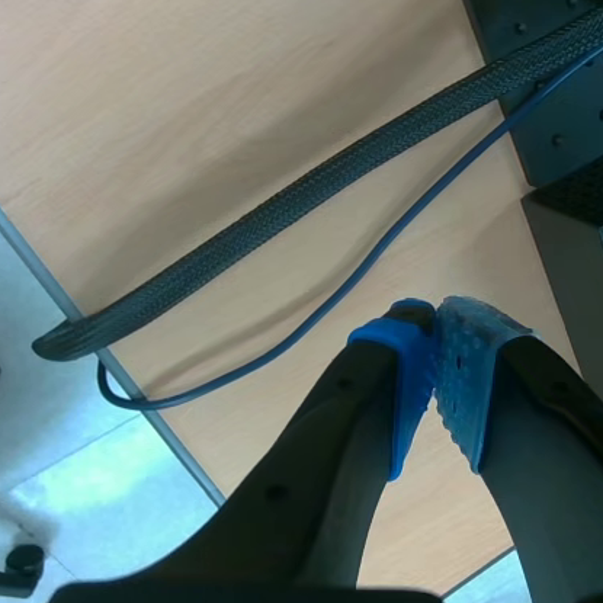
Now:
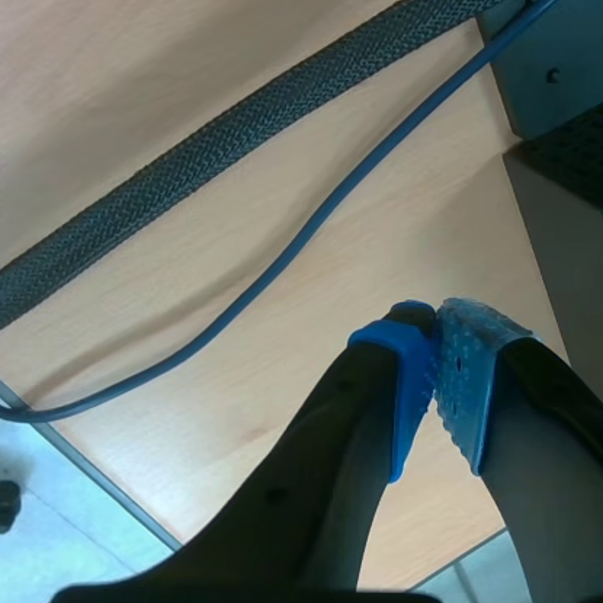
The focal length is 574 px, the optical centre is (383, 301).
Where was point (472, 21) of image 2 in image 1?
[496, 101]
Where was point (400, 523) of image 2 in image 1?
[439, 524]
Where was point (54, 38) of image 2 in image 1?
[203, 114]
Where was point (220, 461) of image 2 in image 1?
hidden
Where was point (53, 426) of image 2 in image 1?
[161, 415]
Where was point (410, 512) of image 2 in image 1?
[448, 513]
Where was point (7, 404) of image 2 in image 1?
[128, 396]
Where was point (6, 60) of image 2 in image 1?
[169, 129]
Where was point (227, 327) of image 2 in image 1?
[305, 336]
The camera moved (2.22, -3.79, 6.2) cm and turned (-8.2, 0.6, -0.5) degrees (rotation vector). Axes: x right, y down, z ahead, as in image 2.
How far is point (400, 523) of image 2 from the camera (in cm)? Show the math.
Match in image 1: (439, 524)
Lens distortion: small
Corrected for the turn = (439, 524) rotated by (8.2, -0.6, 0.5) degrees = (429, 434)
Disparity in y = 434 - 523 = -89 px
Pixels from centre = 434 - 301 = 133 px
Depth = (focal length * move down - pixels from centre * move ahead) / disparity = (574 * (-3.79) - 133 * 6.2) / (-89) = (-2175.46 - 824.6) / (-89) = -3000.06 / (-89) = 33.7 cm
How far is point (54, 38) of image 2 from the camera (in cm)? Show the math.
Match in image 1: (203, 114)
Lens distortion: small
Corrected for the turn = (203, 114) rotated by (8.2, -0.6, 0.5) degrees = (187, 15)
Disparity in x = 187 - 54 = 133 px
Pixels from centre = 187 - 383 = -196 px
Depth = (focal length * move right - pixels from centre * move ahead) / disparity = (574 * 2.22 - (-196) * 6.2) / 133 = (1274.28 - (-1215.2)) / 133 = 2489.48 / 133 = 18.7 cm
